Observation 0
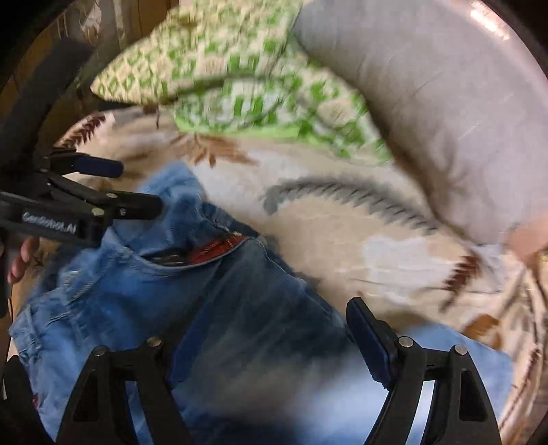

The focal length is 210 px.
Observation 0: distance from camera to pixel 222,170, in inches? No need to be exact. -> 9
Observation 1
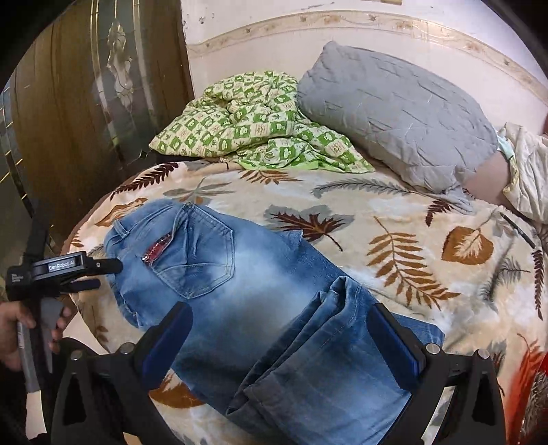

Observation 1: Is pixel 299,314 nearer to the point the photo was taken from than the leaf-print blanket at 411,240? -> yes
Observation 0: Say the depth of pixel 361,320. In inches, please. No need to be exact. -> 4
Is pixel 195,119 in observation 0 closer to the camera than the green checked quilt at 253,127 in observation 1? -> yes
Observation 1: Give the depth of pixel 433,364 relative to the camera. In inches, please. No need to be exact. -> 2
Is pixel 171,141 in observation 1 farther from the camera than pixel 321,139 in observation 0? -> yes
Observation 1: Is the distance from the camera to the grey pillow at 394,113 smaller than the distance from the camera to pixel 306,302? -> no
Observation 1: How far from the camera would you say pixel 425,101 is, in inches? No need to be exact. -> 13
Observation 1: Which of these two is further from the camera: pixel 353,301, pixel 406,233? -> pixel 406,233
